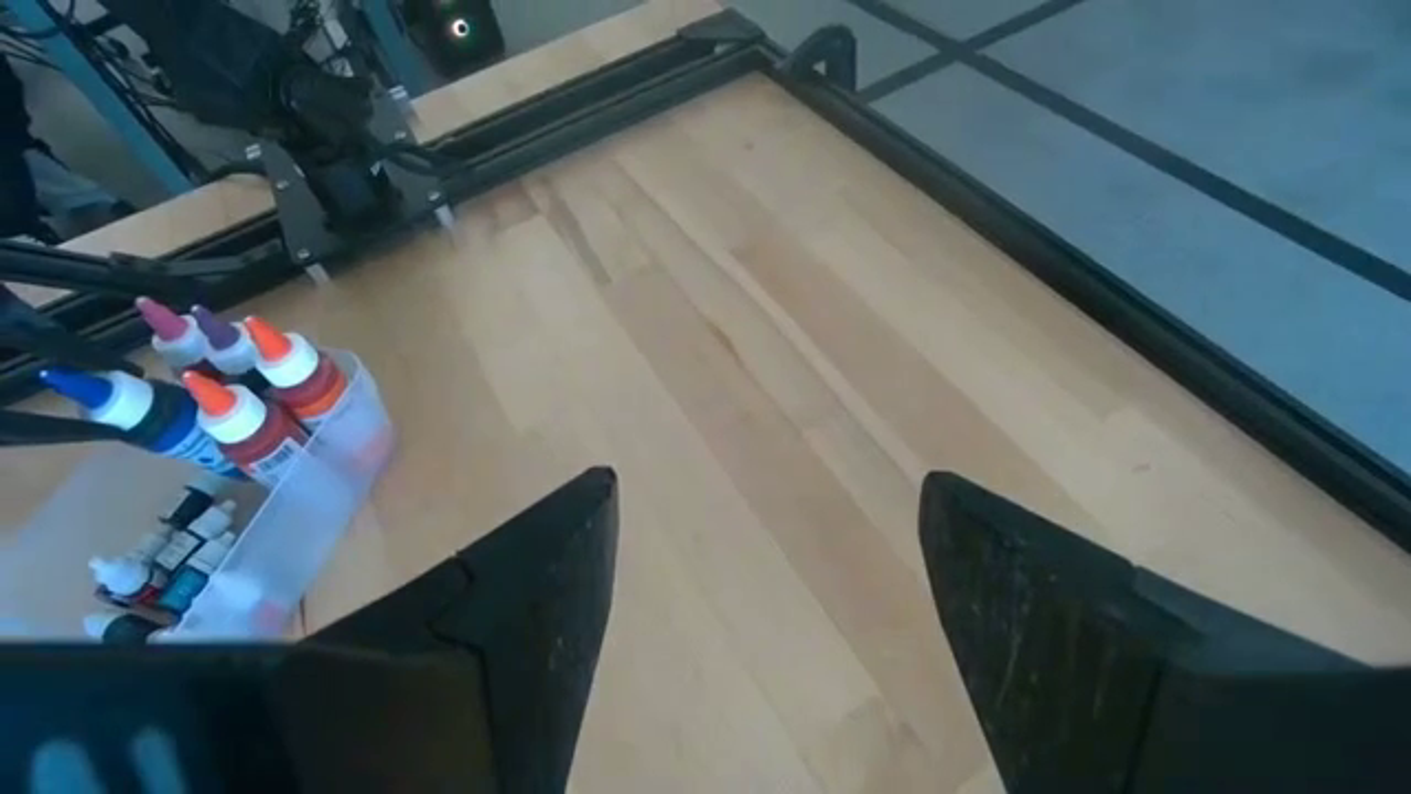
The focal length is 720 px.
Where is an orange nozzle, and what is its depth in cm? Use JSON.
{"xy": [212, 395], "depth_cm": 34.8}
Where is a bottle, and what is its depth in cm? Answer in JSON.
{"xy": [256, 433], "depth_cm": 36.2}
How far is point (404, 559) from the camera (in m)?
0.399
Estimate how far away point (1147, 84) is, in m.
2.019
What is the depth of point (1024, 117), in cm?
200.6
